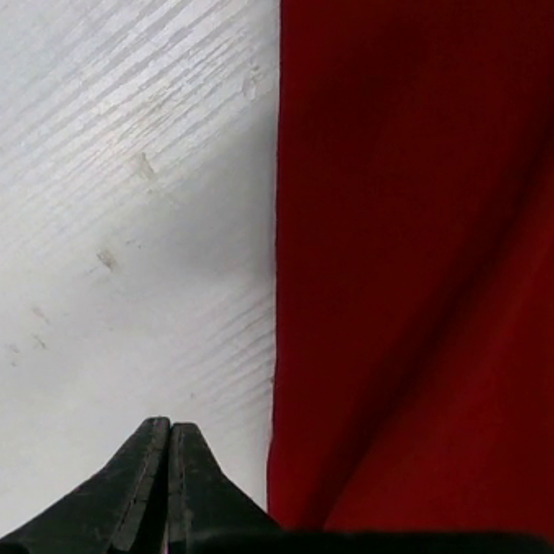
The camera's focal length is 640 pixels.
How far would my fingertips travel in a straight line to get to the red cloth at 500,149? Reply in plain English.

10.6 cm.

